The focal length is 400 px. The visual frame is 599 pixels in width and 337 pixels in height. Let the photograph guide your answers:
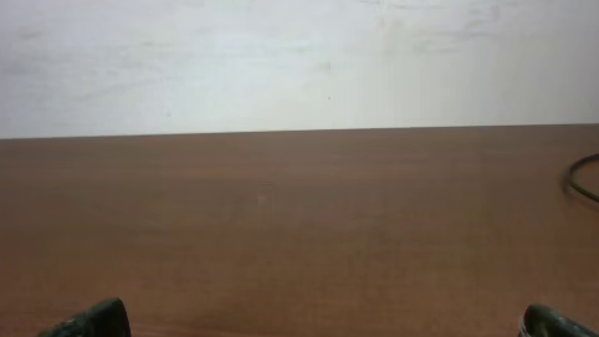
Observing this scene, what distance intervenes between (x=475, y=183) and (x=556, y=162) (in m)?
0.118

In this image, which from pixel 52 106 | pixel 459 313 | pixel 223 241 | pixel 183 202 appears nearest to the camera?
pixel 459 313

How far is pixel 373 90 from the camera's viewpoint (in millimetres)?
599

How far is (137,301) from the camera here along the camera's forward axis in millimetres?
355

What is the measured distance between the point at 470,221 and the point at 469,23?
0.952 ft

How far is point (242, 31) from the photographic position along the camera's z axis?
1.952ft

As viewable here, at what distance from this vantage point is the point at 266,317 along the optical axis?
1.050 feet

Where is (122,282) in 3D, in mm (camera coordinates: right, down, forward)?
(-162, 105, 379)

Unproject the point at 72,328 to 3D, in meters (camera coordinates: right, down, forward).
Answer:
(-0.042, 0.030, 0.078)

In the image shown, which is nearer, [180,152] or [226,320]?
[226,320]

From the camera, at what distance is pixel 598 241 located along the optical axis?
0.346 m

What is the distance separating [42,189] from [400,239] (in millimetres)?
484

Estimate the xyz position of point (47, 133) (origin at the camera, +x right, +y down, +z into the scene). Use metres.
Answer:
(-0.443, -0.061, 0.743)

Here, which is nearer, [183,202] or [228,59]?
[183,202]

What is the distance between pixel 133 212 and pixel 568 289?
451mm

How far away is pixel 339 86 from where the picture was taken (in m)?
0.605

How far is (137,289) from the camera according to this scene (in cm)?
36.8

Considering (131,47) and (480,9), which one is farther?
(131,47)

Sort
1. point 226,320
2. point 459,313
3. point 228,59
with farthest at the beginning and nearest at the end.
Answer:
point 228,59 > point 226,320 > point 459,313

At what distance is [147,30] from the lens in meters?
0.621

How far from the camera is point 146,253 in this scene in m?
0.415

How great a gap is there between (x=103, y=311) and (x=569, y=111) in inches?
25.59

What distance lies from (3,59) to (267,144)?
0.461 m
